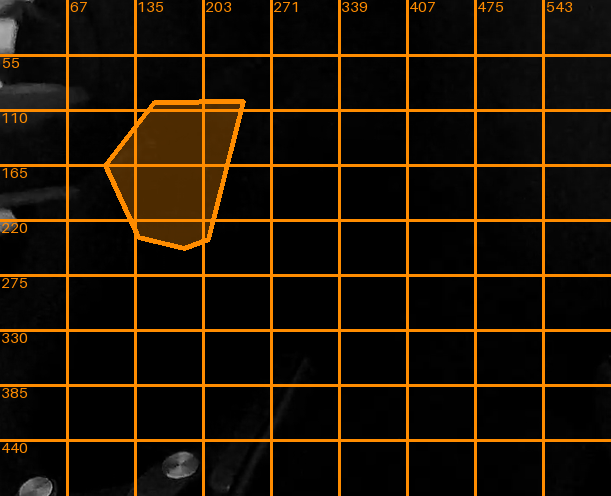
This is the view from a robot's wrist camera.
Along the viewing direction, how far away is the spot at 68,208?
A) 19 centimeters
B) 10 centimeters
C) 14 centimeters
C
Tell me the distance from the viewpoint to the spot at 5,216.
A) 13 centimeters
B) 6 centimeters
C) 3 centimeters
A
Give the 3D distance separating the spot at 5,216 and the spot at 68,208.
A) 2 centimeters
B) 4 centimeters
A
